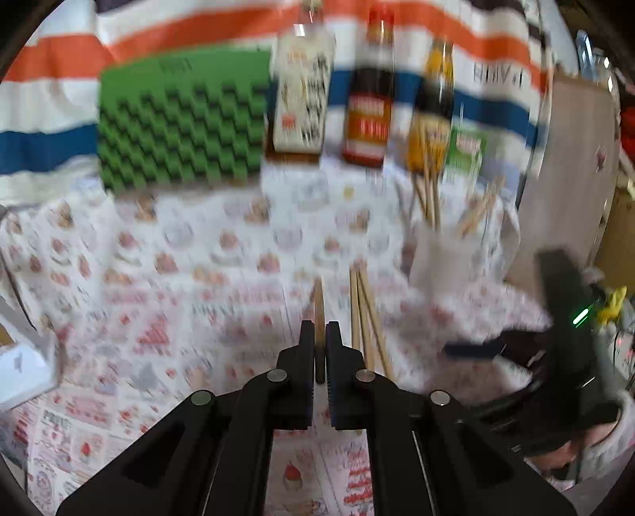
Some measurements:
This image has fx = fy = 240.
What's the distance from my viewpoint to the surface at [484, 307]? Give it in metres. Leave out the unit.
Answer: 0.314
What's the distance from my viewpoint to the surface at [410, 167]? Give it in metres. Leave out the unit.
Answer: 0.336
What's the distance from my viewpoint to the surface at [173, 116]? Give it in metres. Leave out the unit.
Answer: 0.162
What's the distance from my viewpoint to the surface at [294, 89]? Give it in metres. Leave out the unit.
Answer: 0.223
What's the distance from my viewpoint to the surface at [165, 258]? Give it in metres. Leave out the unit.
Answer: 0.255
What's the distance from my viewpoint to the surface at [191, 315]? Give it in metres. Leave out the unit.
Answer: 0.249
